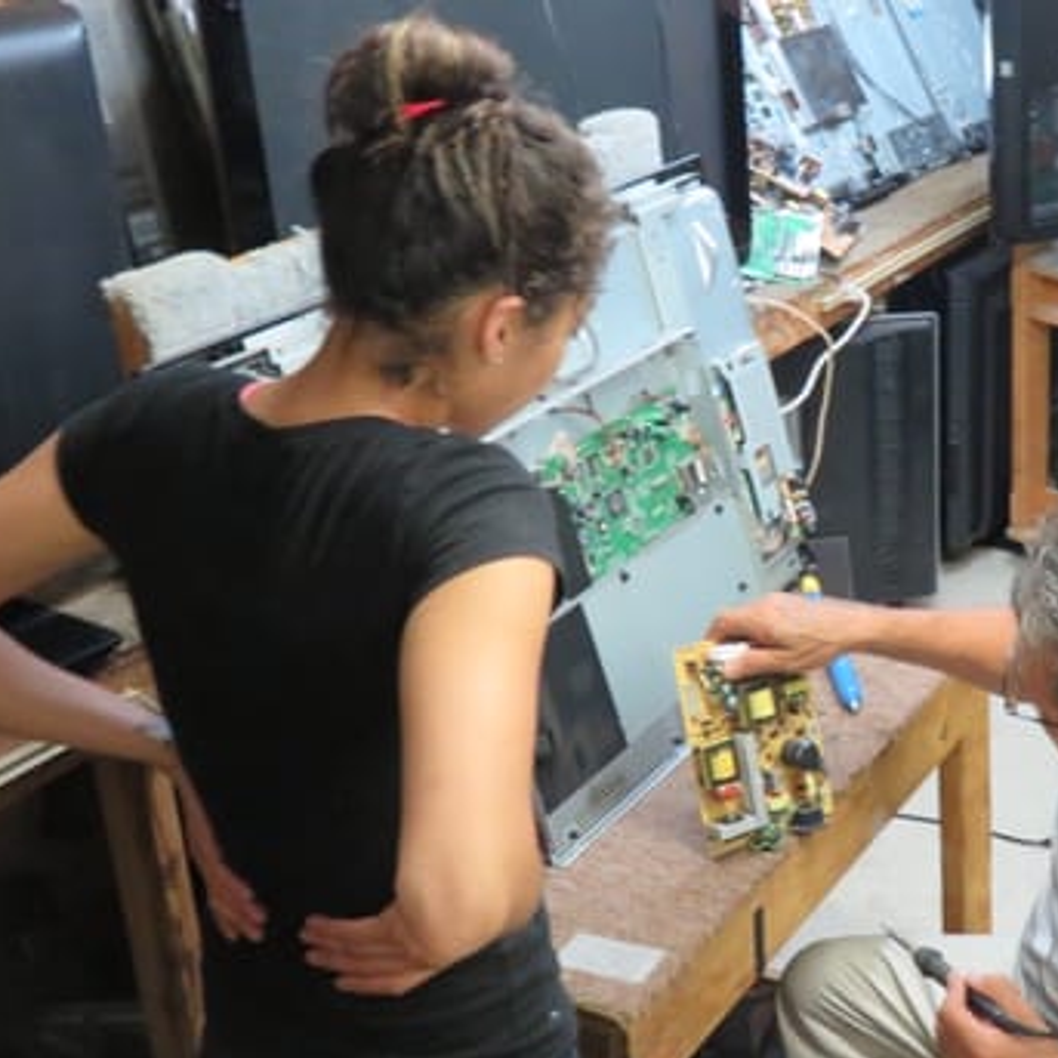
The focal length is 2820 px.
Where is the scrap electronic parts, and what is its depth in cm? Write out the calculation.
Location: (751, 751)
Edges: (707, 643), (785, 834)
Apparent span = √((785 − 707)² + (834 − 643)²) = 206 px
Actual span ≈ 18.7 cm
Depth = focal length × actual span / apparent span = 2820 × 18.7 / 206 = 256.0 cm
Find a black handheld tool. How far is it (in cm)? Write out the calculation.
Location: (973, 997)
Edges: (886, 933), (1056, 1037)
Apparent span = √((1056 − 886)² + (1037 − 933)²) = 199 px
Actual span ≈ 18.8 cm
Depth = focal length × actual span / apparent span = 2820 × 18.8 / 199 = 266.4 cm
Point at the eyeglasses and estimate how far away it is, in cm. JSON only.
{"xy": [1028, 707], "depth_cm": 236.2}
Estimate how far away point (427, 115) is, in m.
1.987
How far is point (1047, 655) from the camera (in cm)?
223.4
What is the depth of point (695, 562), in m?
2.781
